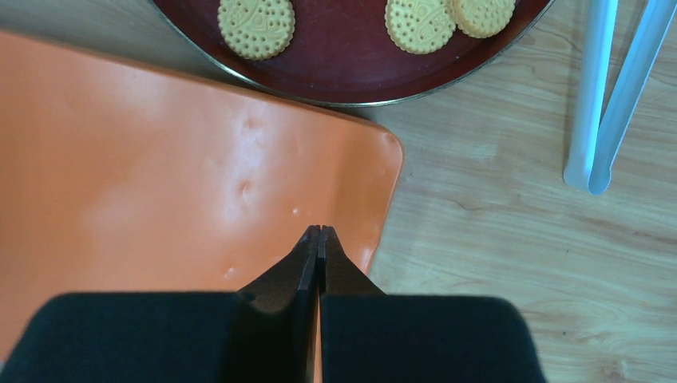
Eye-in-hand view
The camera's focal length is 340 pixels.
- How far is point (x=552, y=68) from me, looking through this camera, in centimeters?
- 24.6 cm
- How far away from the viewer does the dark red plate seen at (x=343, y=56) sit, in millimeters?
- 235 mm
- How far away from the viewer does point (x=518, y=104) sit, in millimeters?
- 252 mm
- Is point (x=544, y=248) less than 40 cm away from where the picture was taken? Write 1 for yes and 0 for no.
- 1
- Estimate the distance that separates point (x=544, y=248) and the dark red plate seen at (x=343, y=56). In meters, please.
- 0.226 m
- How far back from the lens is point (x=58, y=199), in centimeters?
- 18.6 cm
